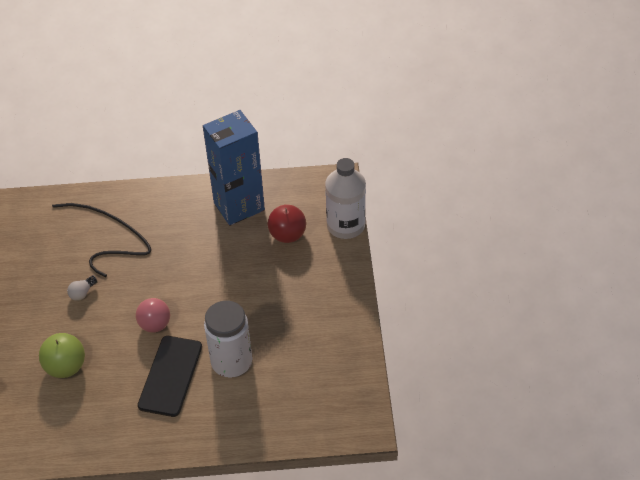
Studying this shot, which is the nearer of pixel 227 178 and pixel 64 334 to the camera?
pixel 64 334

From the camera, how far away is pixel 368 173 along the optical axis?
9.815 ft

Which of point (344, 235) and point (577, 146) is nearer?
point (344, 235)

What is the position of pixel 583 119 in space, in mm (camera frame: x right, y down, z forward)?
(728, -333, 3101)

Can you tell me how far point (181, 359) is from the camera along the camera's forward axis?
1.820 m

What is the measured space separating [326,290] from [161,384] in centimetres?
32.4

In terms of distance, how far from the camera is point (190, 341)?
184.2cm

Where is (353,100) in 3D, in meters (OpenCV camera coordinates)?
(0.095, -0.394, 3.168)

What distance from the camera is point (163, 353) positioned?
5.999ft

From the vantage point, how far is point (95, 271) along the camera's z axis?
194.3 centimetres

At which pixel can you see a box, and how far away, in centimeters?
(234, 166), 190.0 centimeters

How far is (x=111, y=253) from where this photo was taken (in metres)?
1.969

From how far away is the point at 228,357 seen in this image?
1.755 meters

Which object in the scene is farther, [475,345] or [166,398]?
[475,345]

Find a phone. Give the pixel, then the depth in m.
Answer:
(170,376), 1.801 m

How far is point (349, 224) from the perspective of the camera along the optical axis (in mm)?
1952

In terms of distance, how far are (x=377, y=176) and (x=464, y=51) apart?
55.8cm

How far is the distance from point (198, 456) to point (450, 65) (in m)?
1.834

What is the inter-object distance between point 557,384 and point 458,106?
92.2 cm
